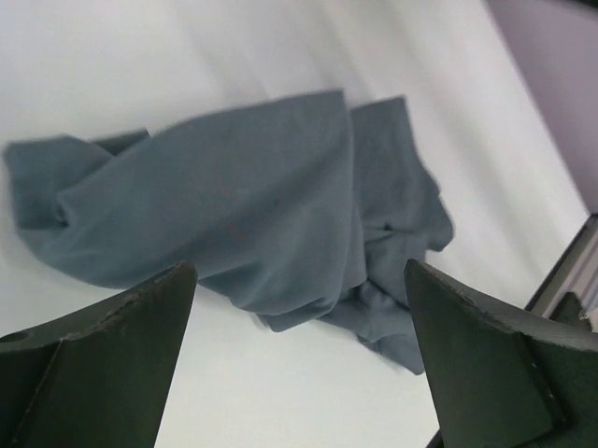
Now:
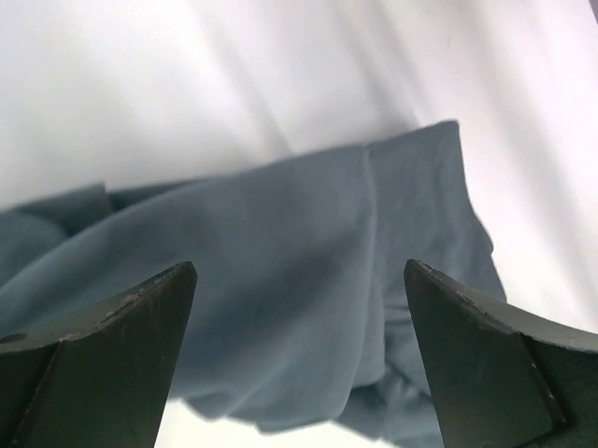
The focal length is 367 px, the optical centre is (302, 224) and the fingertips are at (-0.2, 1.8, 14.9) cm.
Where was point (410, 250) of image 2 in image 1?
[379, 187]
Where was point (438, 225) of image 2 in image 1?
[397, 171]
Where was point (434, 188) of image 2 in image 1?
[391, 144]
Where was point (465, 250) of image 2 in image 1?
[419, 190]
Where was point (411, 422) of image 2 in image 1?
[390, 322]
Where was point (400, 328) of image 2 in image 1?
[375, 245]
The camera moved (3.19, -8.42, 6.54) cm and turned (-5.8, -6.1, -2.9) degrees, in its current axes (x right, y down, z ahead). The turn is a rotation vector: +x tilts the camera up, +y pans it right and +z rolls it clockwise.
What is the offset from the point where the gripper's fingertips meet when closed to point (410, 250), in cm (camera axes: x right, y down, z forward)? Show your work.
In image 1: (379, 187)
Lens distortion: small
Without the rotation = (379, 187) rotated by (5.8, 6.1, 2.9) degrees = (425, 152)
Shift in y = 152 − 250 = -98 px
Pixels from centre = 152 − 224 = -72 px
Depth = (focal length × move down − pixels from centre × move ahead) / shift = (367 × (-8.42) − (-72) × 6.54) / (-98) = (-3090.14 − (-470.88)) / (-98) = -2619.26 / (-98) = 26.7 cm
Right of the camera = (x − centre x) × depth / focal length = (410 − 302) × 26.7 / 367 = 7.9 cm
Down from the camera = (y − centre y) × depth / focal length = (250 − 224) × 26.7 / 367 = 1.9 cm
Offset = (right, down, depth) − fingertips = (7.9, 1.9, 26.7) − (-0.2, 1.8, 14.9) = (8.1, 0.1, 11.8) cm
Between the fingers? no
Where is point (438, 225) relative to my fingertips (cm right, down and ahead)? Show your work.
In image 1: (397, 171)
Lens distortion: small
Without the rotation = (397, 171) rotated by (5.8, 6.1, 2.9) degrees = (446, 136)
Shift in y = 136 − 225 = -89 px
Pixels from centre = 136 − 224 = -88 px
Depth = (focal length × move down − pixels from centre × move ahead) / shift = (367 × (-8.42) − (-88) × 6.54) / (-89) = (-3090.14 − (-575.52)) / (-89) = -2514.62 / (-89) = 28.3 cm
Right of the camera = (x − centre x) × depth / focal length = (438 − 302) × 28.3 / 367 = 10.5 cm
Down from the camera = (y − centre y) × depth / focal length = (225 − 224) × 28.3 / 367 = 0.1 cm
Offset = (right, down, depth) − fingertips = (10.5, 0.1, 28.3) − (-0.2, 1.8, 14.9) = (10.7, -1.7, 13.4) cm
Between the fingers? no
